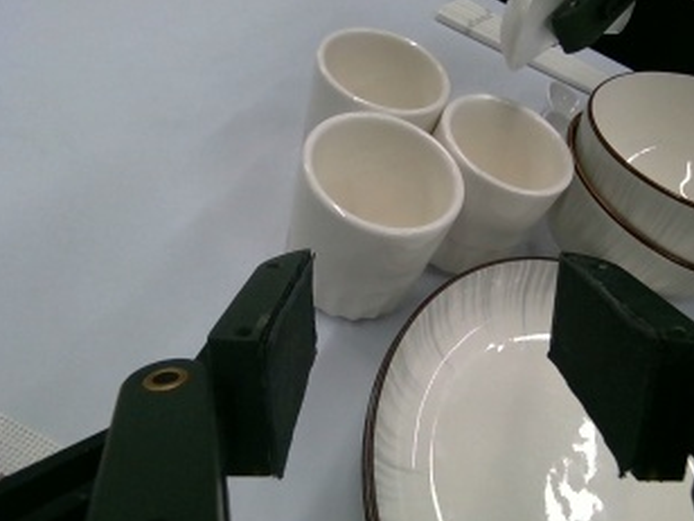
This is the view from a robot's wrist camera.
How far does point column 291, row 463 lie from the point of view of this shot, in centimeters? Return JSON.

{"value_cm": 18.3}

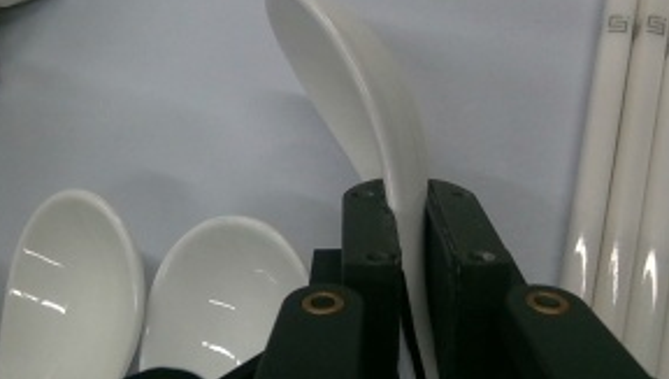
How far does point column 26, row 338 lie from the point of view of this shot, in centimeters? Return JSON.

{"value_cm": 12.5}

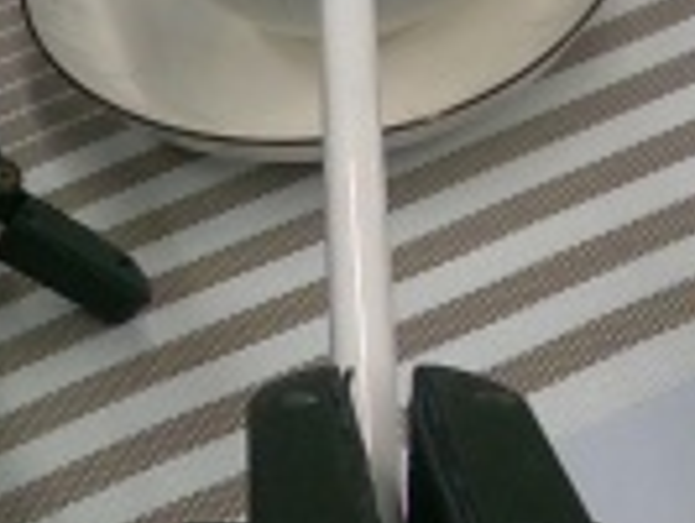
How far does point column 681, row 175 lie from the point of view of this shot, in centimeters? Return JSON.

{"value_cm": 31.3}

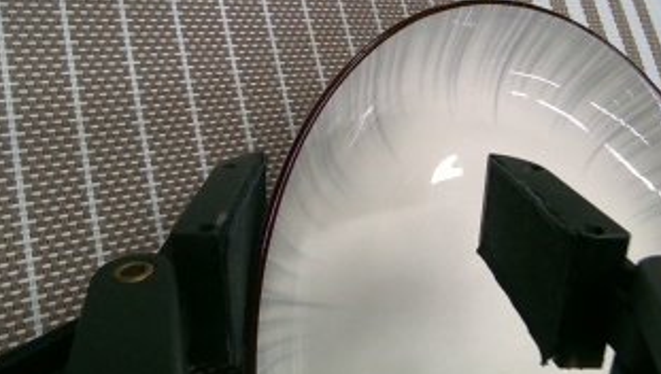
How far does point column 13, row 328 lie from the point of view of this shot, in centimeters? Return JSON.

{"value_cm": 9.0}

